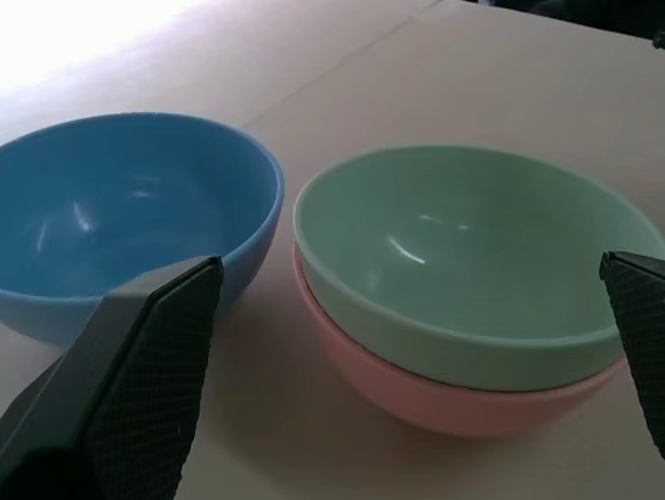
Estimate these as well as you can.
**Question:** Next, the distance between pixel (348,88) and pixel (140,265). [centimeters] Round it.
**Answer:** 23

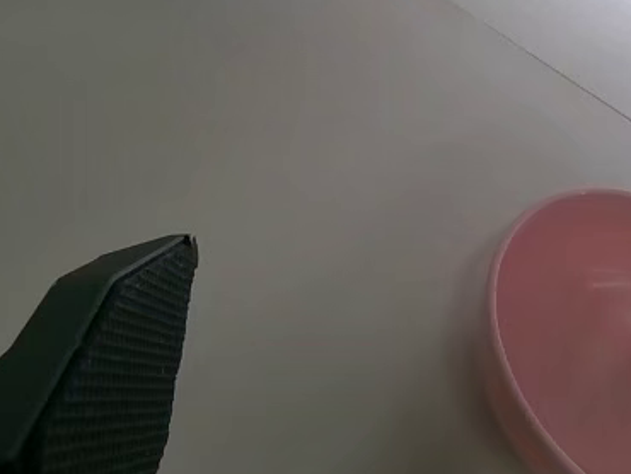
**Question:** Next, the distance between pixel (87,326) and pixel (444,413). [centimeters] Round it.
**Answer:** 20

